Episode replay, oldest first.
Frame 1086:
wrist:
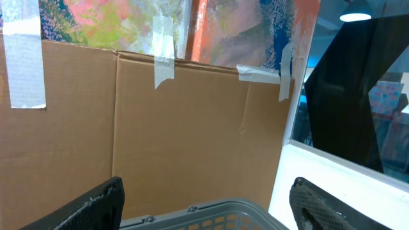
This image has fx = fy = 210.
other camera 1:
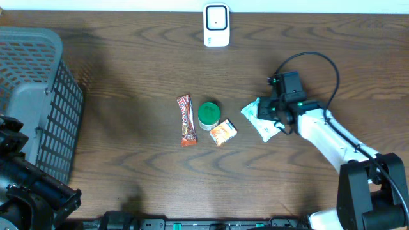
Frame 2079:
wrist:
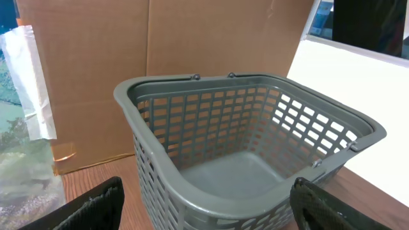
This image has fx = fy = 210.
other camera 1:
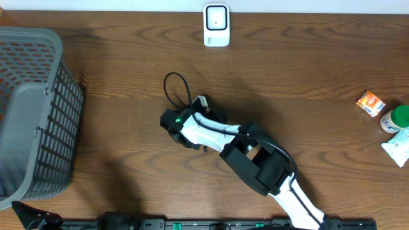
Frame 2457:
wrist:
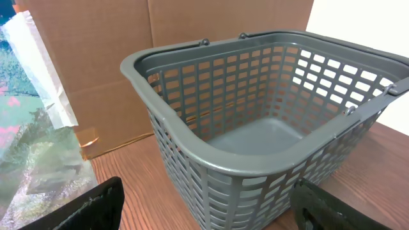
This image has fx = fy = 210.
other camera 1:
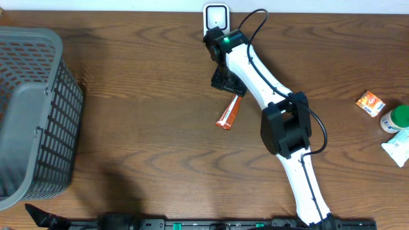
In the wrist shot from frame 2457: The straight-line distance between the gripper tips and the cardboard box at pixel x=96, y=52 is 0.407 metres.
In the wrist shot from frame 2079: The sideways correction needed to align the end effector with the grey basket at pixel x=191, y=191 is 0.012 metres left.
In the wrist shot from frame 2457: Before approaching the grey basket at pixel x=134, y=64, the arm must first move 0.105 metres left and 0.006 metres up.
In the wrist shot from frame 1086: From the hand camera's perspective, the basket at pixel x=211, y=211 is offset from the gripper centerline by 0.339 metres down.
